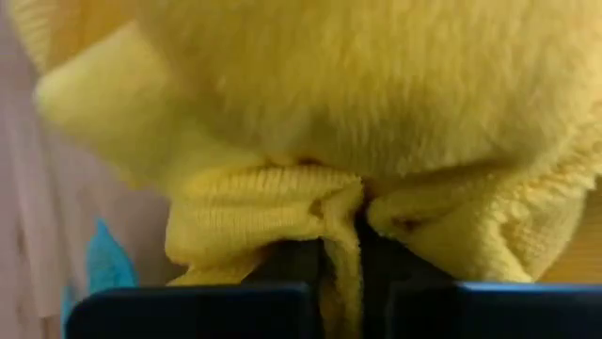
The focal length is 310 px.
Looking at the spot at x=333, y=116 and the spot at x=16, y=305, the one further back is the spot at x=16, y=305.
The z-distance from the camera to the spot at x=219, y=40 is 6.4cm.
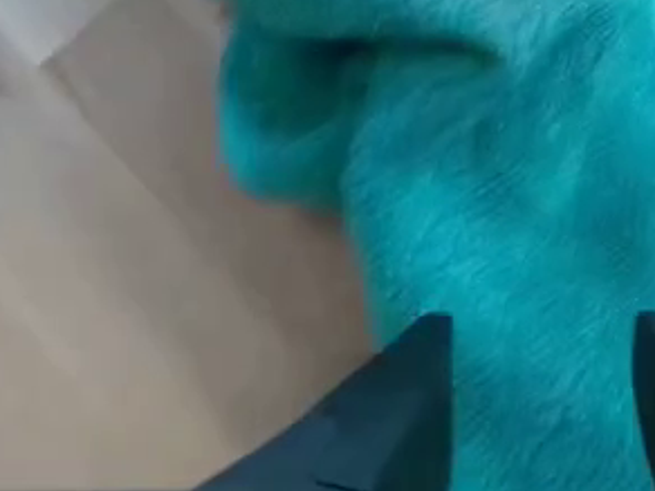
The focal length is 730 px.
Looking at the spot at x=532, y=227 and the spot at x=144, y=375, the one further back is the spot at x=144, y=375.
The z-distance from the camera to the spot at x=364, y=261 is 15.0cm.
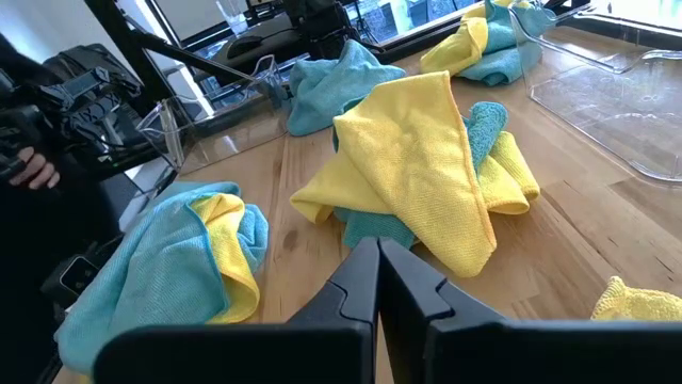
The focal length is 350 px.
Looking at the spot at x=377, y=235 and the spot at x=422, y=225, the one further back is the spot at x=377, y=235.
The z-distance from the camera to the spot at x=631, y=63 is 40.5cm.
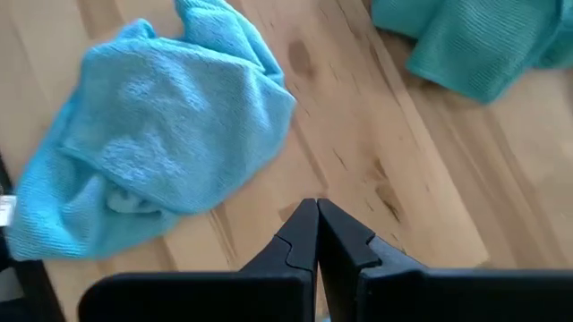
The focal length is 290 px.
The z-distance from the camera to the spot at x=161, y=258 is 22.3cm.
